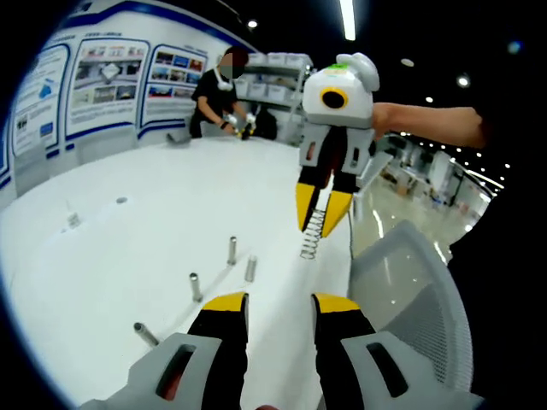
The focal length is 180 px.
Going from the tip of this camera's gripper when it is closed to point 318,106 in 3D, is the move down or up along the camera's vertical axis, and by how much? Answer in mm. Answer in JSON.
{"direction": "up", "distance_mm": 165}

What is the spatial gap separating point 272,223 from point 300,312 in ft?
0.82

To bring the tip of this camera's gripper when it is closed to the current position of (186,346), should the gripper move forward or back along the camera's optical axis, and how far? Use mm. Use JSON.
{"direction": "back", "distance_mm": 66}

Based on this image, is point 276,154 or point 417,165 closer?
point 276,154

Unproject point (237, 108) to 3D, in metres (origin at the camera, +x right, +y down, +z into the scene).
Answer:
(-0.356, -0.918, 1.441)

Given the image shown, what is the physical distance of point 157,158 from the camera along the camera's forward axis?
0.73 metres

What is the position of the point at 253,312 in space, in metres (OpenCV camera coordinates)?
(-0.034, 0.154, 0.237)

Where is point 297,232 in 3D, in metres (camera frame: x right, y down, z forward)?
(0.052, 0.059, 0.448)

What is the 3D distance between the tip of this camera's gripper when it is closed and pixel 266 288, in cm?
18.4

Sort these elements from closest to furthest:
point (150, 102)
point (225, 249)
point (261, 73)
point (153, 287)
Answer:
point (153, 287) < point (225, 249) < point (150, 102) < point (261, 73)

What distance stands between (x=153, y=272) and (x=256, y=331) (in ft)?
0.64

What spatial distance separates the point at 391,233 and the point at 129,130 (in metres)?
1.29

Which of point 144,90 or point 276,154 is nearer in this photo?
point 276,154

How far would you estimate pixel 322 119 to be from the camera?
181 millimetres

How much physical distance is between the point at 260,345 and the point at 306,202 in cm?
19.5

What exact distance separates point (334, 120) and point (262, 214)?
34.9 centimetres

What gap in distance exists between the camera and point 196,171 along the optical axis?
66.5 cm

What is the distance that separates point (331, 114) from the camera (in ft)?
0.55

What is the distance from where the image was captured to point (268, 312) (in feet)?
0.80

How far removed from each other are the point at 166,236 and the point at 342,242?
42.4 centimetres

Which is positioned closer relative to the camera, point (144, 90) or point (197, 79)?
point (144, 90)

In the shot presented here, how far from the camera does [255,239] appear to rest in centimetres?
39.1

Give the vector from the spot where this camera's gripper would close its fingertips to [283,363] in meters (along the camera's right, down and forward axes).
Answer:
(0.006, 0.142, 0.056)

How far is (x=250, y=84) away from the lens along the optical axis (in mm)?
2260

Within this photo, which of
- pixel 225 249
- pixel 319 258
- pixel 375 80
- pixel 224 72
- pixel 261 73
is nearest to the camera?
pixel 375 80

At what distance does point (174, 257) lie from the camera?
0.938 feet

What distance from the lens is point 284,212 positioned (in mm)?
526
